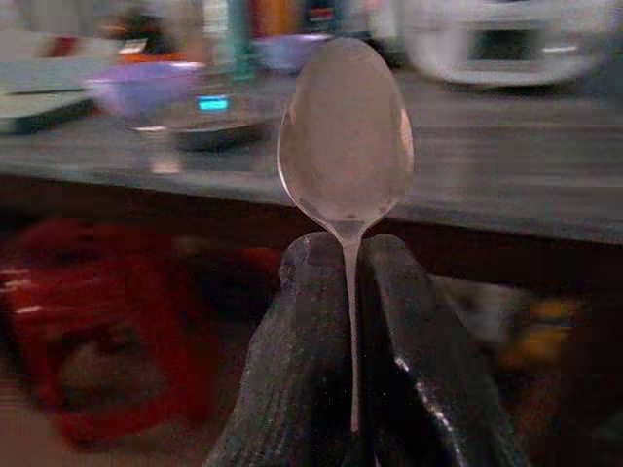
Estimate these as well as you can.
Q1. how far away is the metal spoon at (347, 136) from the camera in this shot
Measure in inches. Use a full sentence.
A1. Along the camera's viewing axis, the metal spoon at (347, 136) is 4.6 in out.

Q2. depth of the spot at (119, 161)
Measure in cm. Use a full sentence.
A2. In camera coordinates, the spot at (119, 161) has a depth of 39.5 cm.

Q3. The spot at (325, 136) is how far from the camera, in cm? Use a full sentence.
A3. From the viewpoint of this photo, the spot at (325, 136) is 11.7 cm away.

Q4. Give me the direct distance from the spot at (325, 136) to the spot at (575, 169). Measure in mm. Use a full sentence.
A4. From the spot at (325, 136) to the spot at (575, 169) it is 311 mm.

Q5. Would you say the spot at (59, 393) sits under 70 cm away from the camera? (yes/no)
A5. No

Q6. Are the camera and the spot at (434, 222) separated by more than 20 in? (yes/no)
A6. No

